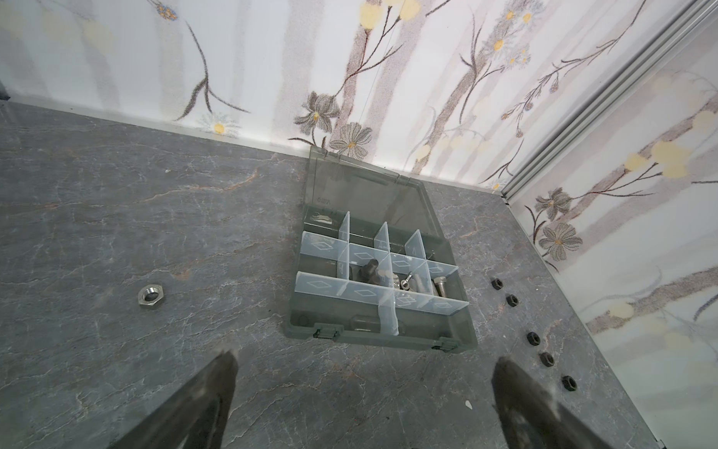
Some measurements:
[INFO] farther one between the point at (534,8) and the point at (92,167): the point at (534,8)
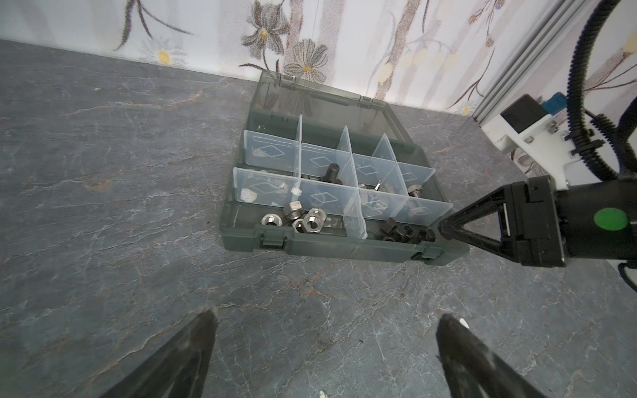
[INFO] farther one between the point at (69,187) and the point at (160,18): the point at (160,18)
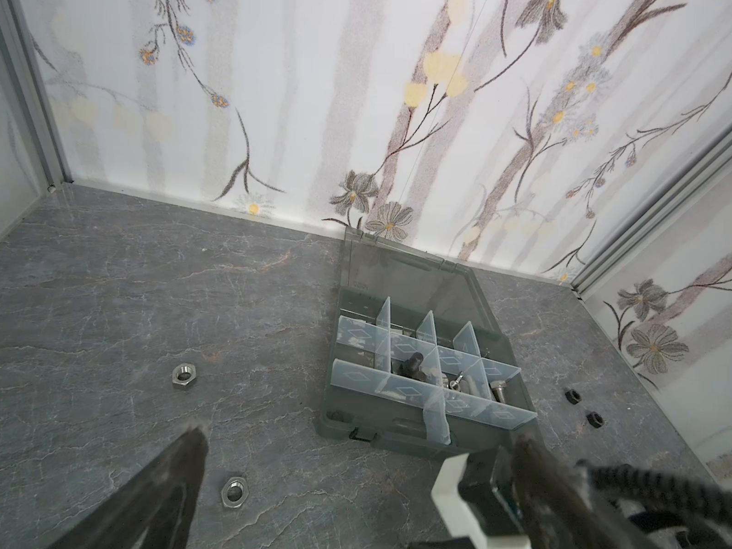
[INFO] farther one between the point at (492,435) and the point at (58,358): the point at (492,435)
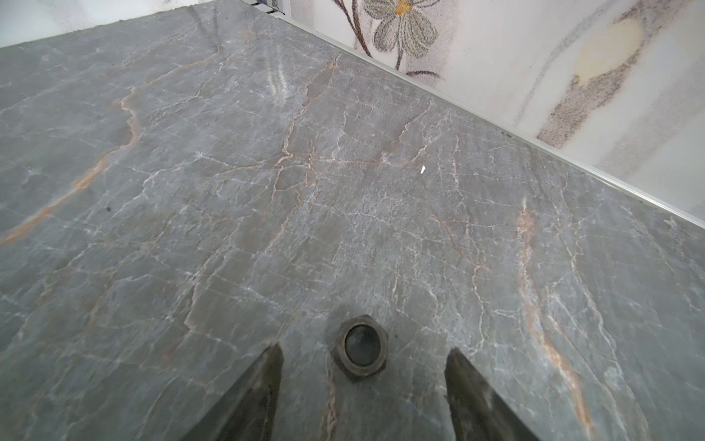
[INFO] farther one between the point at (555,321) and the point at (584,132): the point at (584,132)
